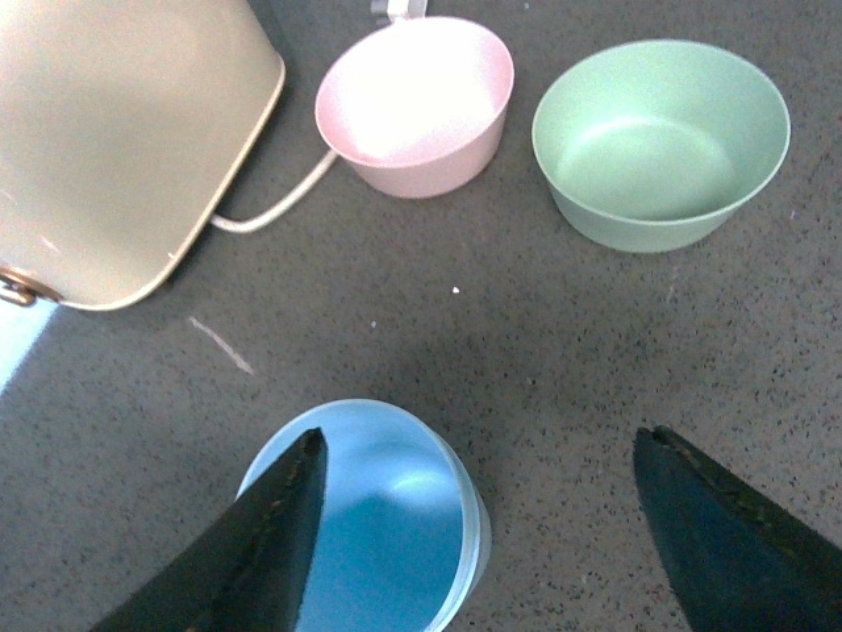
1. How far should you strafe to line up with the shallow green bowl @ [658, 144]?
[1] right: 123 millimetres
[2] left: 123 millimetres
[1] right: 123 millimetres
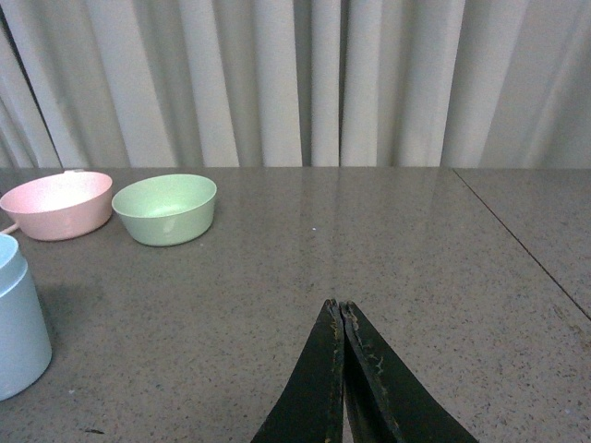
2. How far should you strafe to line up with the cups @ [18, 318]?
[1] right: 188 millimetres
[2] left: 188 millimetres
[2] left: 188 millimetres
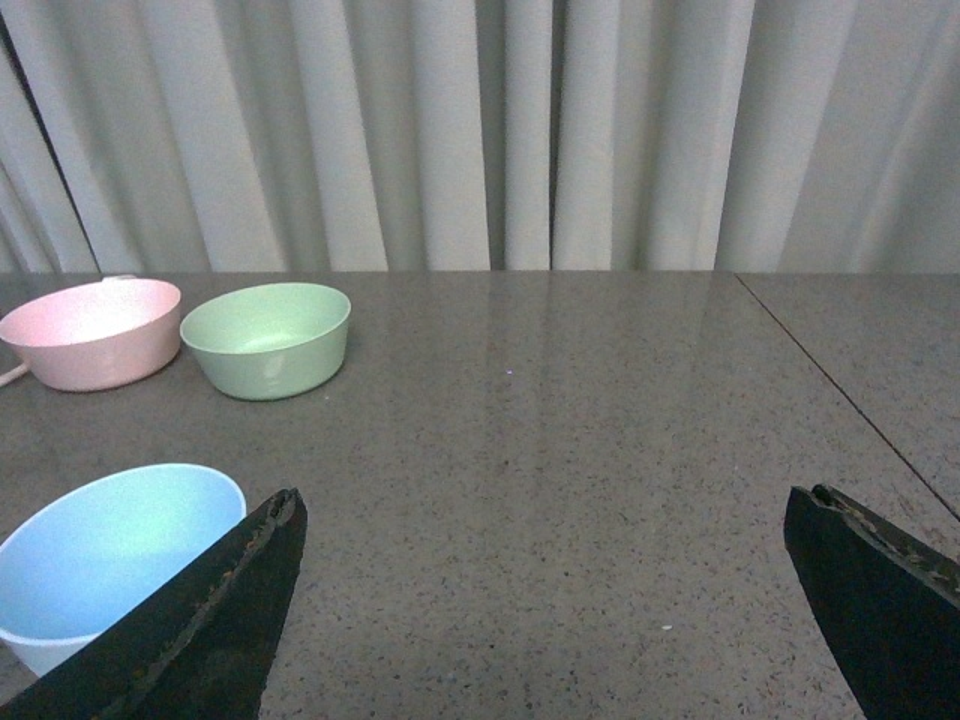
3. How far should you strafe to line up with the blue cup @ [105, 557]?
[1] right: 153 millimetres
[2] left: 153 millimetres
[2] left: 153 millimetres
